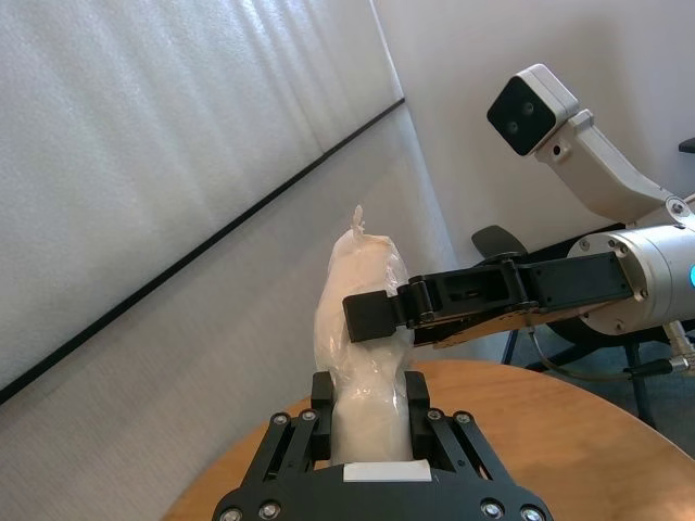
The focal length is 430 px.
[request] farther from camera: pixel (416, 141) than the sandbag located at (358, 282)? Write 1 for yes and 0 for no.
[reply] 1
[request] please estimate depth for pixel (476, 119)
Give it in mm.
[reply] 1108
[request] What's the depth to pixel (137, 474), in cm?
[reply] 50.8
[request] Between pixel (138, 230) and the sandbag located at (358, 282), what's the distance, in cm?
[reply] 43.8
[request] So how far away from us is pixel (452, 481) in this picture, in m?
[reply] 0.102
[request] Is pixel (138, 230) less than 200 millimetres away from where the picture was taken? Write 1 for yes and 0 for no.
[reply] 0
